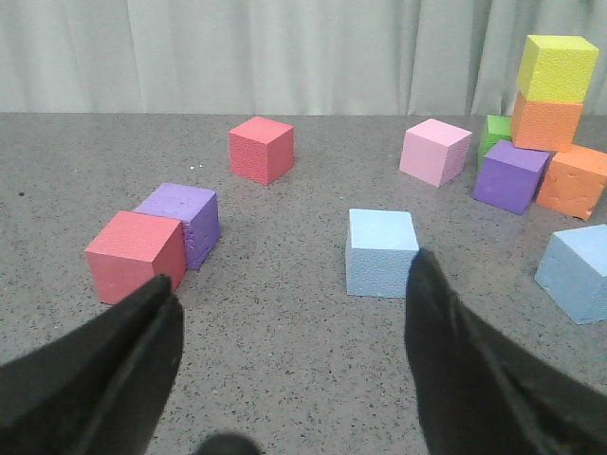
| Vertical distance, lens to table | 31.7 cm. |
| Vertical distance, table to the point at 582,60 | 17.0 cm. |
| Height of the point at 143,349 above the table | 24.5 cm. |
